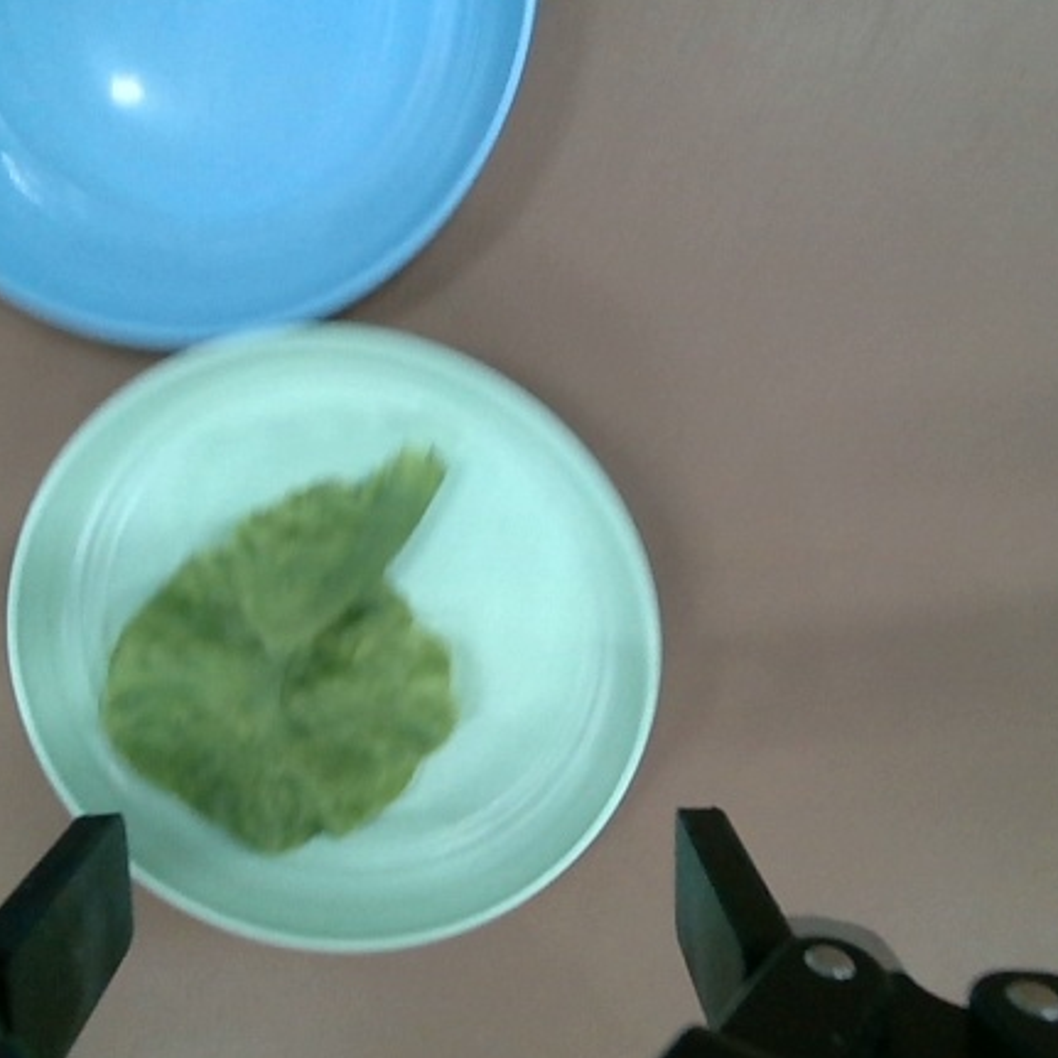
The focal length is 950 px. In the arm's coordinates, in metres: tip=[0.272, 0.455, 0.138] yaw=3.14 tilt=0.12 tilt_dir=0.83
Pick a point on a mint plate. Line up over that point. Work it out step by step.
Mint plate: pixel (536, 624)
Spot straight below the gripper: (461, 586)
Error right in the picture ≈ 0.023 m
Error up in the picture ≈ -0.011 m
Picture right, in the arm's axes = (cos(yaw), sin(yaw)) = (cos(3.14), sin(3.14)) = (-1.000, 0.002)
Picture up, in the arm's axes = (-sin(yaw), cos(yaw)) = (-0.002, -1.000)
Move = error right × picture right + error up × picture up = 0.023 × (-1.000, 0.002) + (-0.011) × (-0.002, -1.000) = (-0.023, 0.011) m
Target = tip + move = (0.272, 0.455) + (-0.023, 0.011) = (0.249, 0.466) m
Length of the move = √((-0.023)² + 0.011²) = 0.025 m
Lined up before the move (within 0.02 m)? 0.025 ≥ 0.02, so no
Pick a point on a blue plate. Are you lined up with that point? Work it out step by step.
Blue plate: pixel (165, 87)
Spot straight below the gripper: (461, 586)
Error right in the picture ≈ -0.083 m
Error up in the picture ≈ 0.150 m
Picture right, in the arm's axes = (cos(yaw), sin(yaw)) = (cos(3.14), sin(3.14)) = (-1.000, 0.002)
Picture up, in the arm's axes = (-sin(yaw), cos(yaw)) = (-0.002, -1.000)
Move = error right × picture right + error up × picture up = -0.083 × (-1.000, 0.002) + 0.150 × (-0.002, -1.000) = (0.083, -0.150) m
Target = tip + move = (0.272, 0.455) + (0.083, -0.150) = (0.355, 0.305) m
Length of the move = √(0.083² + (-0.150)²) = 0.171 m
Lined up (within 0.02 m)? 0.171 ≥ 0.02, so no
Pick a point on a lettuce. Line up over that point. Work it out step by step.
Lettuce: pixel (288, 673)
Spot straight below the gripper: (461, 586)
Error right in the picture ≈ -0.053 m
Error up in the picture ≈ -0.025 m
Picture right, in the arm's axes = (cos(yaw), sin(yaw)) = (cos(3.14), sin(3.14)) = (-1.000, 0.002)
Picture up, in the arm's axes = (-sin(yaw), cos(yaw)) = (-0.002, -1.000)
Move = error right × picture right + error up × picture up = -0.053 × (-1.000, 0.002) + (-0.025) × (-0.002, -1.000) = (0.053, 0.025) m
Target = tip + move = (0.272, 0.455) + (0.053, 0.025) = (0.325, 0.480) m
Length of the move = √(0.053² + 0.025²) = 0.059 m
Lined up before the move (within 0.02 m)? 0.059 ≥ 0.02, so no
